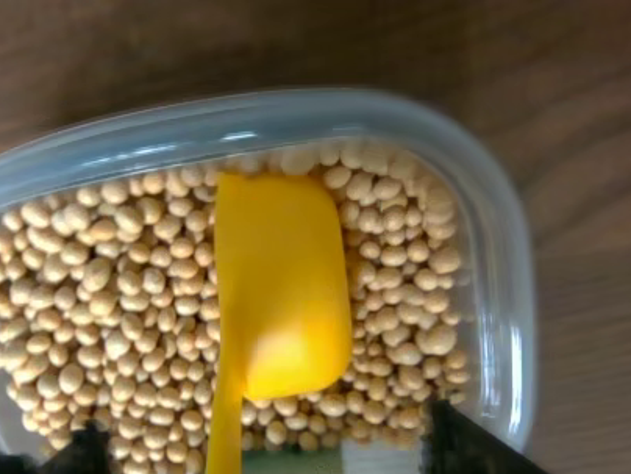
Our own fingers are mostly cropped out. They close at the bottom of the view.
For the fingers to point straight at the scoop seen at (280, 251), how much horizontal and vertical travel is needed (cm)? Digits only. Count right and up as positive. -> (0.7, 2.5)
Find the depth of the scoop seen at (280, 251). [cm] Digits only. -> 12.6
